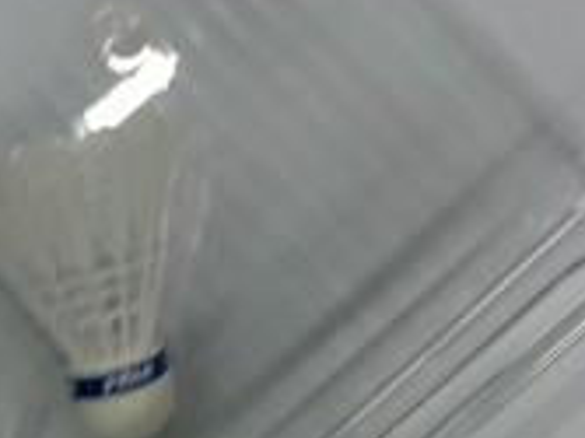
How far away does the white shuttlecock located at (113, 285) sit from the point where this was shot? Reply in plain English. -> Seen from the camera, the white shuttlecock located at (113, 285) lies at a depth of 8.3 inches.
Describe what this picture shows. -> A blurry close-up shows a white shuttlecock with a blue band on a grey surface, with shiny, transparent-looking edges at the lower right.
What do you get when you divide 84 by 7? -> 84 divided by 7 is 12.
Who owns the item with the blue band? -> The photo doesn't show who owns it.
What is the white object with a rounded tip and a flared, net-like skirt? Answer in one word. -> Shuttlecock
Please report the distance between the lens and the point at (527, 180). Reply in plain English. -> The estimated depth of the point at (527, 180) from the camera is 8.5 inches.
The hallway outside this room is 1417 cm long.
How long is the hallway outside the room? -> 1417 cm
